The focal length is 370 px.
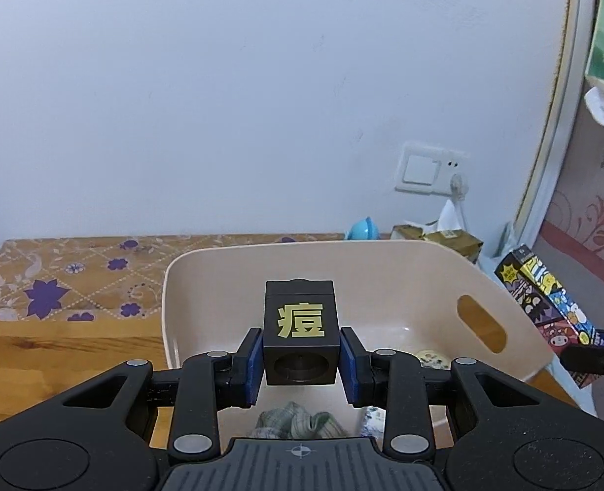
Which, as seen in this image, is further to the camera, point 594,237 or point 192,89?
point 594,237

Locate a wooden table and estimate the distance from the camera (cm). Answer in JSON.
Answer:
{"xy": [32, 360], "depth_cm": 28.5}

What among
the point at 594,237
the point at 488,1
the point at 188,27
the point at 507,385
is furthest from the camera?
the point at 594,237

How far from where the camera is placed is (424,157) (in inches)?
24.65

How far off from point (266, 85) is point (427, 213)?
0.400m

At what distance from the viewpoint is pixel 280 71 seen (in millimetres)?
484

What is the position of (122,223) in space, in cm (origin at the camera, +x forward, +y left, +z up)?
(51.9, 27.7, 3.5)

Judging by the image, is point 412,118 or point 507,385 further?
point 412,118

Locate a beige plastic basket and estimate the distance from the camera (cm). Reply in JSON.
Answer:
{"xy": [224, 271], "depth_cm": 31.8}

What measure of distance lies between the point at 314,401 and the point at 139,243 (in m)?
0.356

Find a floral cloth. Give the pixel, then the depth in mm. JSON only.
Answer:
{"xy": [71, 271], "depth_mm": 425}

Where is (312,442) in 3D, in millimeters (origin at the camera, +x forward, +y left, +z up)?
(62, -2, -37)

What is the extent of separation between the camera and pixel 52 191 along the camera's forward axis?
45.3cm

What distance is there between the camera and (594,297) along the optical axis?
1.984 feet

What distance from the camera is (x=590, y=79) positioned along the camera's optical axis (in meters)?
0.487

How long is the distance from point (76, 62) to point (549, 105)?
0.921 metres

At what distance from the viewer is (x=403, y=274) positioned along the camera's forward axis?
0.395m

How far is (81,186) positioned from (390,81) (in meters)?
0.505

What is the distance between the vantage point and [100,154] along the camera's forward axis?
0.457 metres

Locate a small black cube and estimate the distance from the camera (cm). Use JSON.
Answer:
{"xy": [301, 321], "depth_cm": 13.9}

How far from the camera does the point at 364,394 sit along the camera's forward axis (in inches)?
3.96
